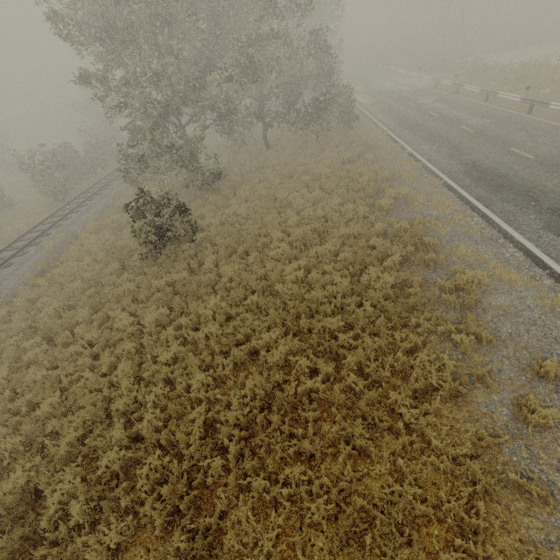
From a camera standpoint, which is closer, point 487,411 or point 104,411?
point 487,411

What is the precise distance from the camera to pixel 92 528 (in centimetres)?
534

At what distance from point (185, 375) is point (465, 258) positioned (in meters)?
8.93

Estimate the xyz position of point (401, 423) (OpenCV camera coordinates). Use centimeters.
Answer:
(233, 275, 539)

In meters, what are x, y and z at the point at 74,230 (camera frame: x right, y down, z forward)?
(-12.43, -3.00, 16.97)

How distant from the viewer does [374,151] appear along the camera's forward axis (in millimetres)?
17156

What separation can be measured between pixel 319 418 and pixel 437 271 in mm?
5623

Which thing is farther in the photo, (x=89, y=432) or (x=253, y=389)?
(x=89, y=432)

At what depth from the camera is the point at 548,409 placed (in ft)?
16.1

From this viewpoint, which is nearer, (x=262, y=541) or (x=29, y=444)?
(x=262, y=541)

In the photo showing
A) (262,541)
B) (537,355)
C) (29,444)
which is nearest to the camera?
(262,541)

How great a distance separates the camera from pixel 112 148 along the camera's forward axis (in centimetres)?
3225

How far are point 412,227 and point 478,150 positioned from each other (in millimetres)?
8201

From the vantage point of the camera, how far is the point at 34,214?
71.1ft

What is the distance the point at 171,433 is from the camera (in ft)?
20.9

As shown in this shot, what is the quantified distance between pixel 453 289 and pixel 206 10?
18.3 meters

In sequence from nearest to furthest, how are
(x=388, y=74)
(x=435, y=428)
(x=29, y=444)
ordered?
(x=435, y=428) → (x=29, y=444) → (x=388, y=74)

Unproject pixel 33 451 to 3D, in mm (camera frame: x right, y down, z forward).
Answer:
(-5670, 3958, 6445)

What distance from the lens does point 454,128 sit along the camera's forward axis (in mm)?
17297
